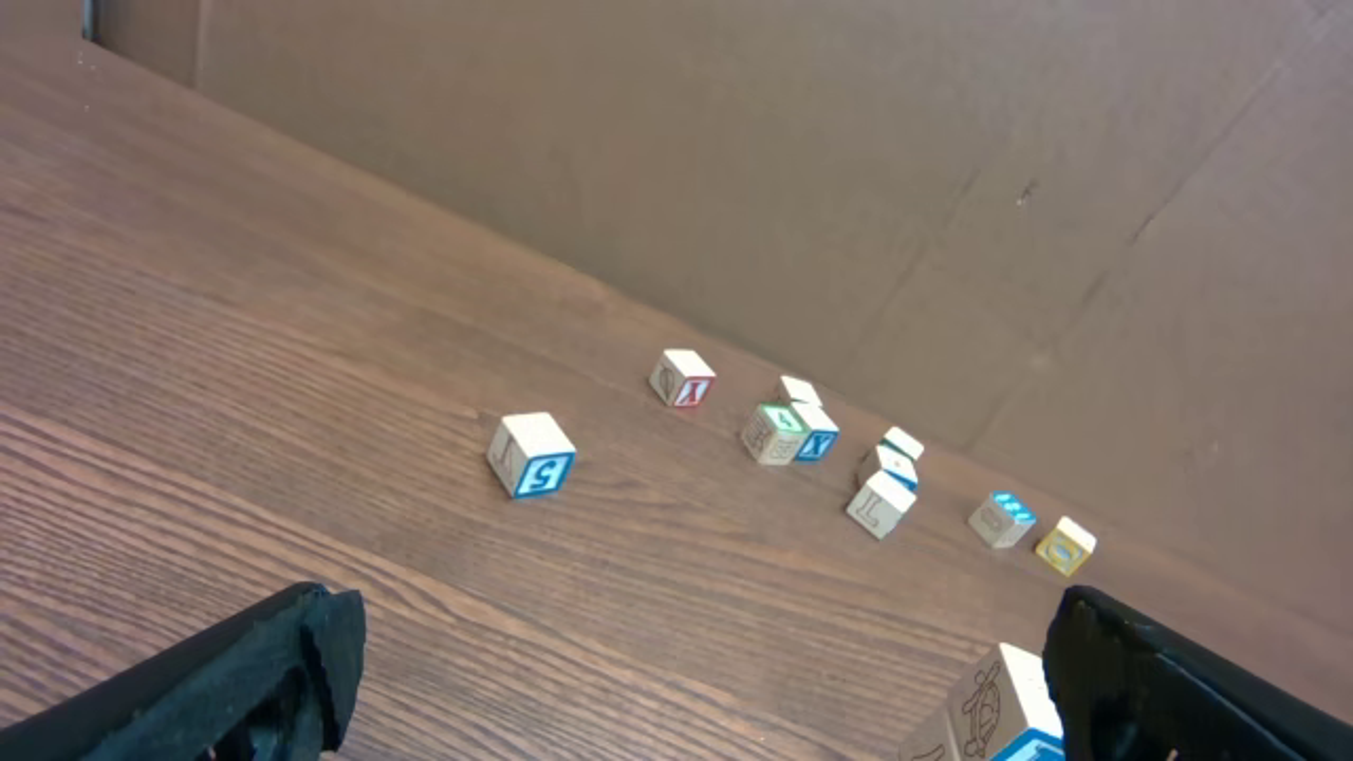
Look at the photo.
**Question:** Suppose a gust pushed the pale wooden cube at (533, 453) rightward in the camera's view. Would that bring it nearer to the whitish cube at (776, 432) side to side?
**Answer:** Yes.

**Question:** Coming at the pale wooden cube at (533, 453) from the same side as the whitish cube at (776, 432): is that the left or right in the camera image?
**Answer:** Right.

